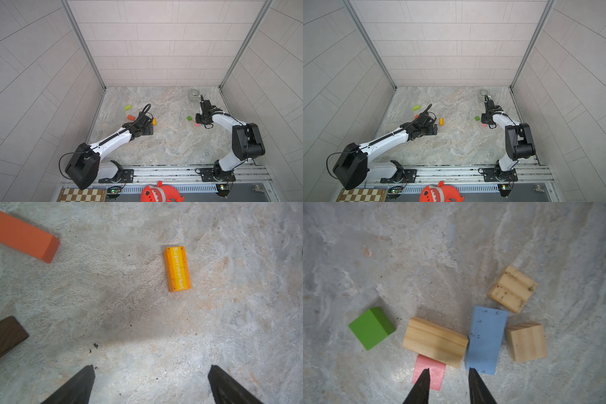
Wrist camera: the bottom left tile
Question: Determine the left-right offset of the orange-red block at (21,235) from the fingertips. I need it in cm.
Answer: Estimate: 14.4 centimetres left.

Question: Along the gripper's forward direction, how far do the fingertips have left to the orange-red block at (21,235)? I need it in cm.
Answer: The orange-red block at (21,235) is 9.5 centimetres ahead.

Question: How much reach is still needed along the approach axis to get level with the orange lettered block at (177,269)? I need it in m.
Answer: Estimated 0.111 metres.

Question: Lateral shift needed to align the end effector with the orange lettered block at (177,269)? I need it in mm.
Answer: Something like 38 millimetres right.

